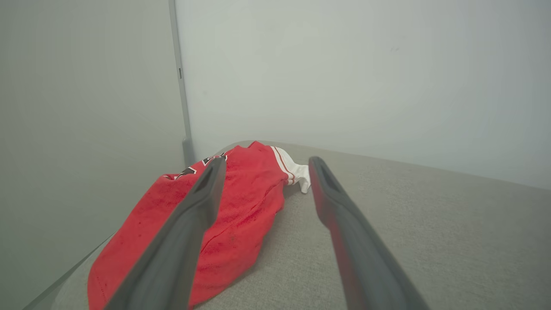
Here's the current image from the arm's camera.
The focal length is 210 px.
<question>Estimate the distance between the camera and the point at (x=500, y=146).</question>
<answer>54.5 centimetres</answer>
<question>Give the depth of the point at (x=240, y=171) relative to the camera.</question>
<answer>28.9 centimetres</answer>
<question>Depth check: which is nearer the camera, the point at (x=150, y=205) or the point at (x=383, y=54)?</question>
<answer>the point at (x=150, y=205)</answer>
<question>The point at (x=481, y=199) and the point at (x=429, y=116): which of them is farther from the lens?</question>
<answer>the point at (x=429, y=116)</answer>
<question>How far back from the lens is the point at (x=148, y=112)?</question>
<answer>69.7 centimetres</answer>
